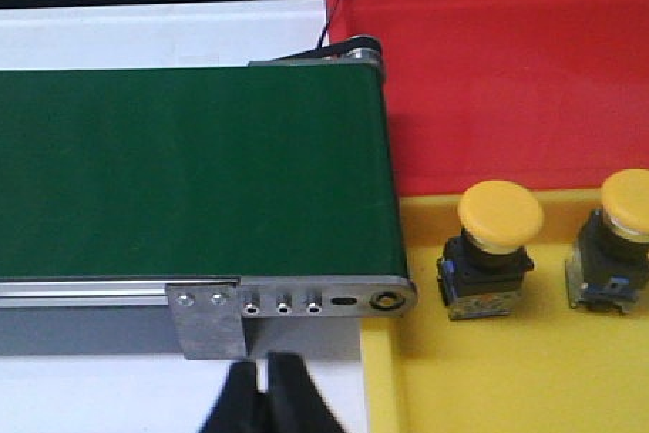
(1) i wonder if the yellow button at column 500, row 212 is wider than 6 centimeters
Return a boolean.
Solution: false
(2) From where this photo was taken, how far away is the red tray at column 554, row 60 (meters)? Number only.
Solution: 0.506
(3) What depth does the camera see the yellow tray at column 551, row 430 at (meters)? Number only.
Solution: 0.335
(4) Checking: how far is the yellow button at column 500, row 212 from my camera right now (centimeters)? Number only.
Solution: 32.2
